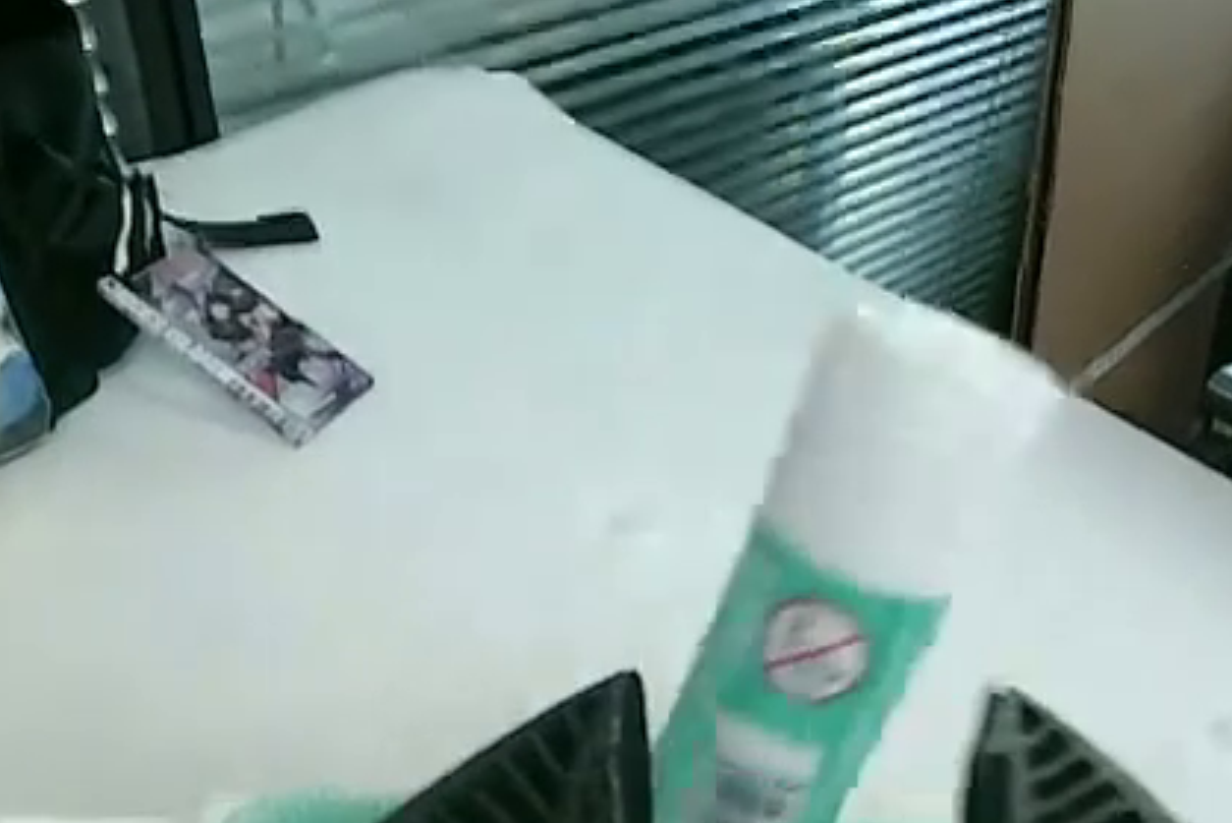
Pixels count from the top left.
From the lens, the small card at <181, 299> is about 0.54 m away.
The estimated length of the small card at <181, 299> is 0.10 m.
